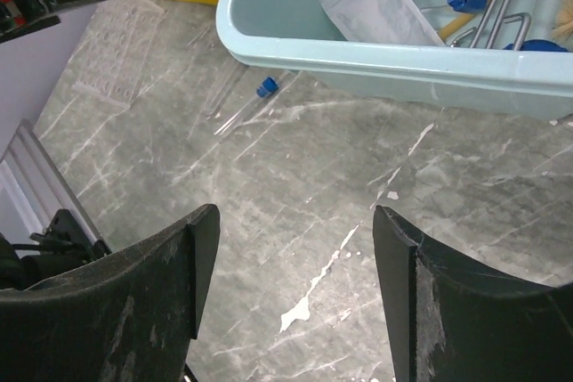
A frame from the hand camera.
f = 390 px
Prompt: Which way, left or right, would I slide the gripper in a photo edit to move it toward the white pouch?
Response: Right

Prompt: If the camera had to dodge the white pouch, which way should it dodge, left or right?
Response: Left

